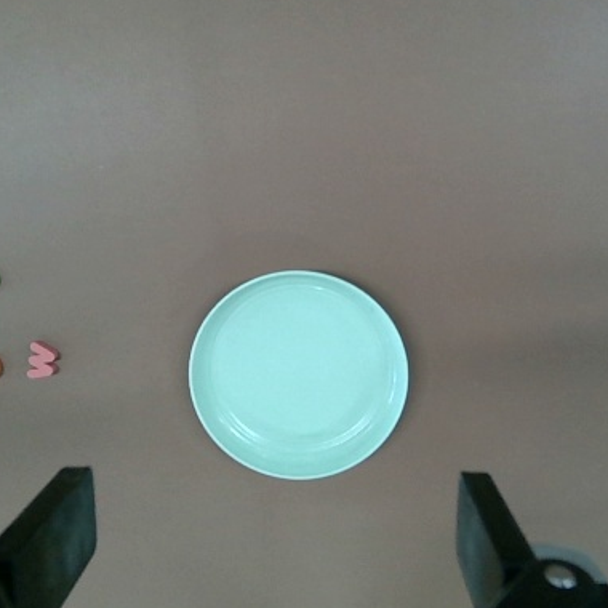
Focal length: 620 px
The blue plate @ x=298, y=360 appears at a camera distance of 0.574 meters.
Width-wise, the blue plate @ x=298, y=360 comes in at 0.197 meters.
